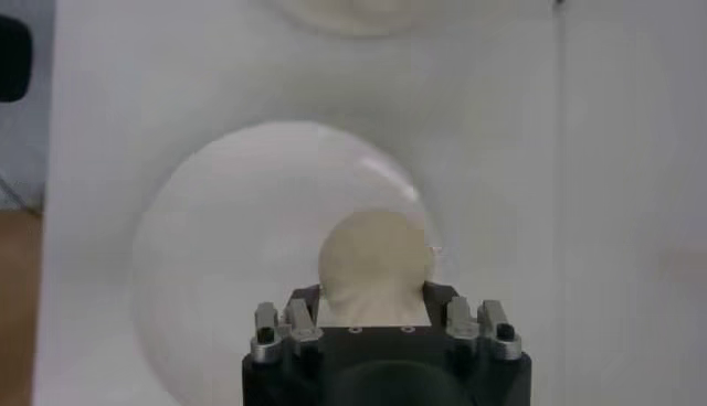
the spot at pixel (665, 173) or the plate located at (222, 244) in front: plate located at (222, 244)
depth at the spot at pixel (350, 81) (cm): 40.9
the spot at pixel (83, 30) camera depth (cm): 33.2
